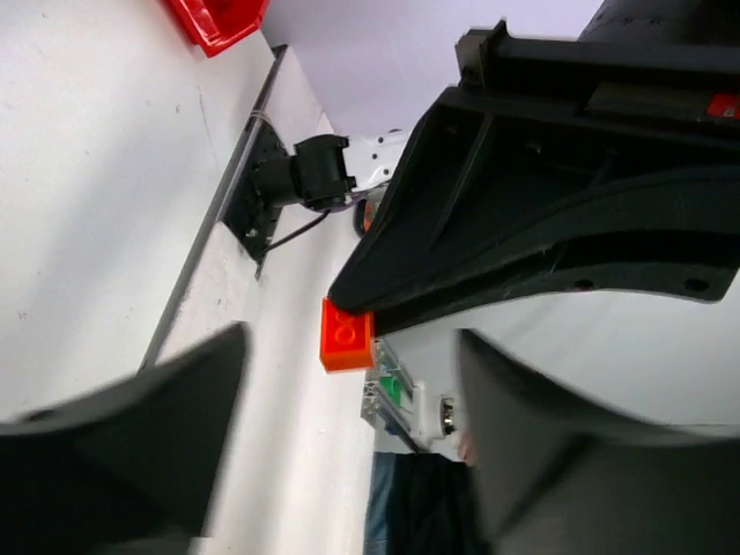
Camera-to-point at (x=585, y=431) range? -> Approximately 6.6 centimeters.
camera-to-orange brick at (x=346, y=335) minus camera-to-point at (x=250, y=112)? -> Approximately -47.8 centimeters.
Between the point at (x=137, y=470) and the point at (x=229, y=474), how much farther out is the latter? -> Approximately 42.9 centimeters.
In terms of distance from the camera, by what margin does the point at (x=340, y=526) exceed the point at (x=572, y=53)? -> Approximately 60.7 centimeters.
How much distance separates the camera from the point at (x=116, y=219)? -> Approximately 39.5 centimeters.
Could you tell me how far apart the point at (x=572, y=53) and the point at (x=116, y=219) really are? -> Approximately 38.5 centimeters.
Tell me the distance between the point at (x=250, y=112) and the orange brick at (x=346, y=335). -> Approximately 56.2 centimeters.
